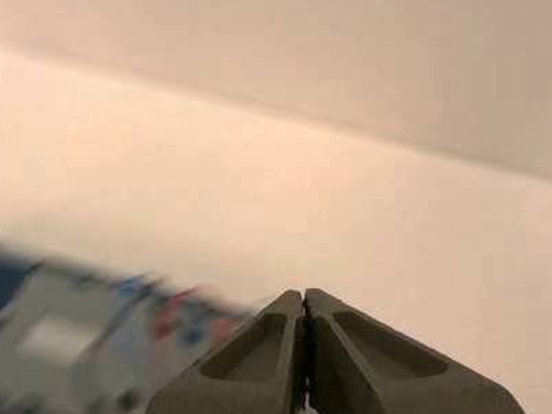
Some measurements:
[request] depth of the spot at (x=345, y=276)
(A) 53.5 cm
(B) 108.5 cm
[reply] A
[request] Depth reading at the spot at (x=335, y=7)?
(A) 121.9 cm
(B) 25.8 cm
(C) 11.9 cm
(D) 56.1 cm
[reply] D
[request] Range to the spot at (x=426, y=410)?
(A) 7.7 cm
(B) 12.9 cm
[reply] A
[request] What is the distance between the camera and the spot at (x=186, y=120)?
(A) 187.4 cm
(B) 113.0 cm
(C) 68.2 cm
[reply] C
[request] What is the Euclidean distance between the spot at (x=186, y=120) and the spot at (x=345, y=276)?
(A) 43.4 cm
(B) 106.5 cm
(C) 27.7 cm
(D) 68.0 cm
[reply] C
